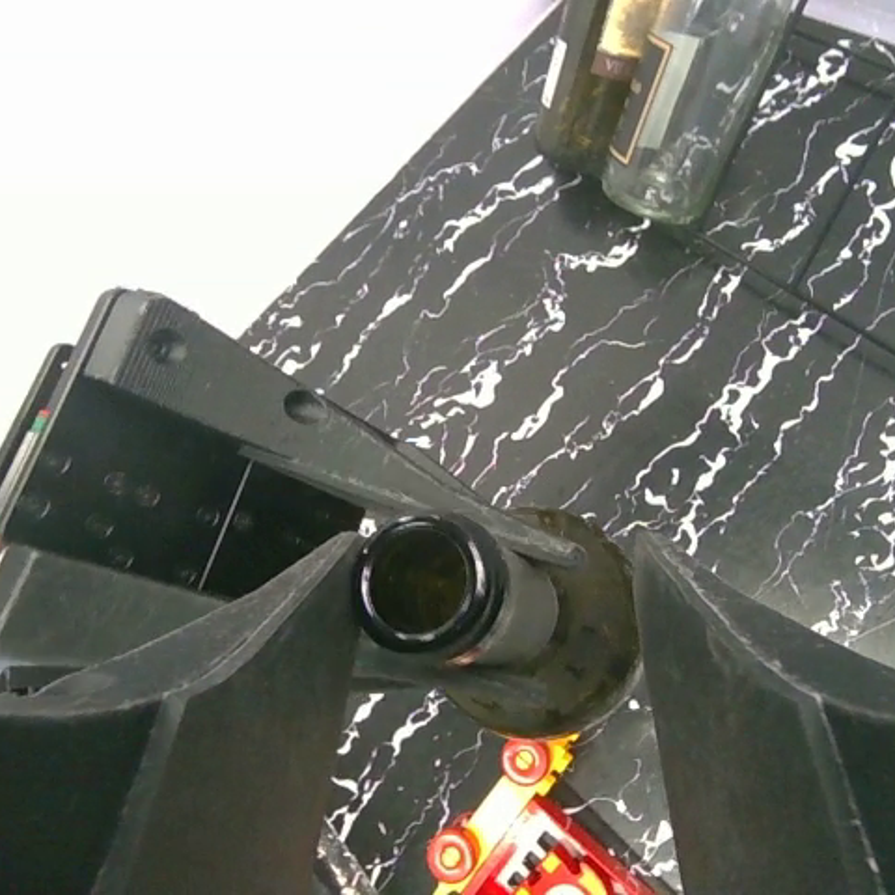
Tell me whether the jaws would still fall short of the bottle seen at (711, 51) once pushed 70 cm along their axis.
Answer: nope
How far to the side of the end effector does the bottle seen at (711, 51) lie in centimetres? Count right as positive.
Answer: 13.1
